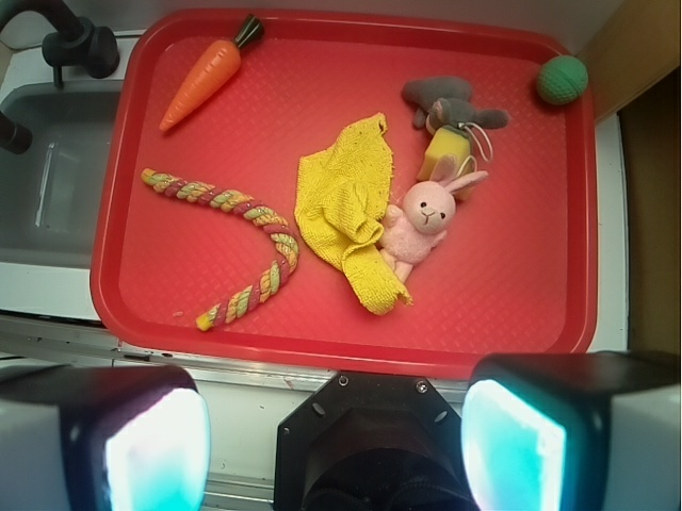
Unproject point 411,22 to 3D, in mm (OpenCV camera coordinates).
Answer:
(76, -205, 292)

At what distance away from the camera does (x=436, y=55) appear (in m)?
0.303

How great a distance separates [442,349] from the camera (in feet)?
0.916

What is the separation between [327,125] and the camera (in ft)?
0.984

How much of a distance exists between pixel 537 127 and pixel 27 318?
0.494 metres

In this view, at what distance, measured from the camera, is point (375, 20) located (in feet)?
0.963

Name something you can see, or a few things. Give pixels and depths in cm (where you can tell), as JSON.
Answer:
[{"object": "twisted yellow-pink-green rope", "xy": [286, 247]}, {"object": "pink plush rabbit", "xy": [421, 217], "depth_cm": 25.6}, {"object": "yellow block", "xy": [445, 154], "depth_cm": 26.2}, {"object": "red tray", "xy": [512, 287], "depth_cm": 28.2}, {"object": "toy carrot", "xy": [204, 78], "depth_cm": 29.1}, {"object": "yellow cloth", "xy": [342, 209]}]

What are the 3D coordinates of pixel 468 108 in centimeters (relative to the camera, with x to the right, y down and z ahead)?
(11.6, -12.2, 27.5)

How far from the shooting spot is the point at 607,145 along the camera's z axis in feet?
0.968

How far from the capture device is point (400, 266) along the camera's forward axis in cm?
27.0

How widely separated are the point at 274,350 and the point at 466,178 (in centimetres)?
19.7

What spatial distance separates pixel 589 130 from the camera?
0.912 feet

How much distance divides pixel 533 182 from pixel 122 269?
14.16 inches

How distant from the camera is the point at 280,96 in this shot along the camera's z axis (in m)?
0.304

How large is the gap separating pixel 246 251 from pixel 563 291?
0.264 metres
